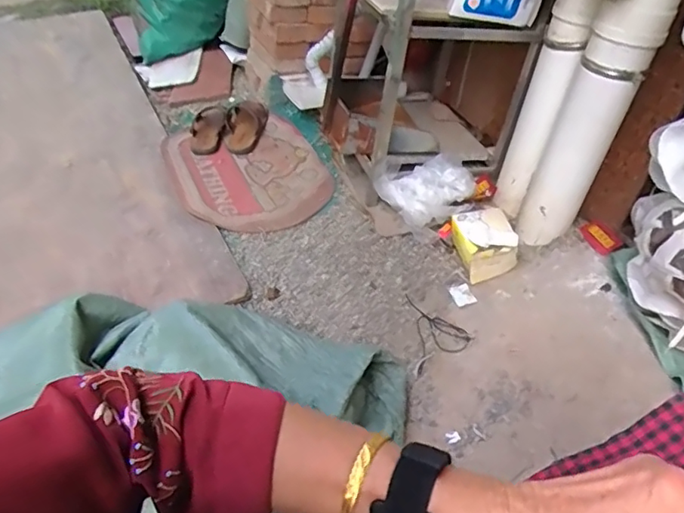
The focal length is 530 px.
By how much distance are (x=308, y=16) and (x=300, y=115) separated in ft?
0.942

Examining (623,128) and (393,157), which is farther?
(393,157)

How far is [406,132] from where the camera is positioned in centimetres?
123.0

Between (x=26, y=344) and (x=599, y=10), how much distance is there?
1125 millimetres

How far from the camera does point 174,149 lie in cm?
141.3

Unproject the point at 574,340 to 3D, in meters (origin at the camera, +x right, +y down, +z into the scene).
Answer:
(0.417, 0.151, 0.961)

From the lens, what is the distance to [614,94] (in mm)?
939

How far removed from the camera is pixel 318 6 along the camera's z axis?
1.554 m

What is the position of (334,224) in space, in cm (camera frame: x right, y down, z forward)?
(-1.7, -7.5, 125.8)

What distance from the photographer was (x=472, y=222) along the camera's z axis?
1141 mm

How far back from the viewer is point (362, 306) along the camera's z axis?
1072mm

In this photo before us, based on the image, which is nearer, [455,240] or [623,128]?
[623,128]

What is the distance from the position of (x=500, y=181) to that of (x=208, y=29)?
1.256 meters

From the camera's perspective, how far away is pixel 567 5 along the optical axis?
1.007 meters

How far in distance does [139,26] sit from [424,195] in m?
1.423

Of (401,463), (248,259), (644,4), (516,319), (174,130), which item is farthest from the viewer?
(174,130)

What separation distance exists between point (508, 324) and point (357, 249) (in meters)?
0.364

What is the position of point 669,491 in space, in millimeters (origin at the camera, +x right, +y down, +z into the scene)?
(146, 105, 238)

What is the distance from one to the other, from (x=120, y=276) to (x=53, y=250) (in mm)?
196

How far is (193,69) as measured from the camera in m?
1.807

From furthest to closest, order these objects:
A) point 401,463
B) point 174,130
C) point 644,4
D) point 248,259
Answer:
1. point 174,130
2. point 248,259
3. point 644,4
4. point 401,463

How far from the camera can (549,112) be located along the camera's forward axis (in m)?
1.109

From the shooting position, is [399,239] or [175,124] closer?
[399,239]
